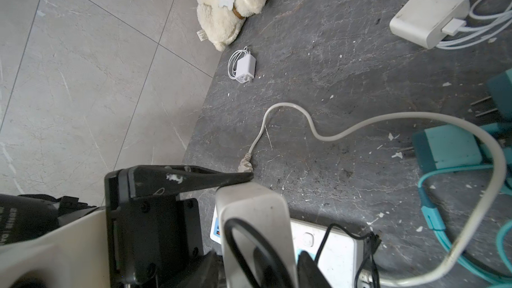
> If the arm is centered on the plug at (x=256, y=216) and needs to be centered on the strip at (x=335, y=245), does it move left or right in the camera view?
right
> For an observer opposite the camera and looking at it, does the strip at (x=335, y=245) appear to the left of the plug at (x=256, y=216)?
yes
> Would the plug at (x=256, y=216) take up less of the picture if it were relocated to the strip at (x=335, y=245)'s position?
yes
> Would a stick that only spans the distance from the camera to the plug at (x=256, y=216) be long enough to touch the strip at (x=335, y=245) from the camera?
no
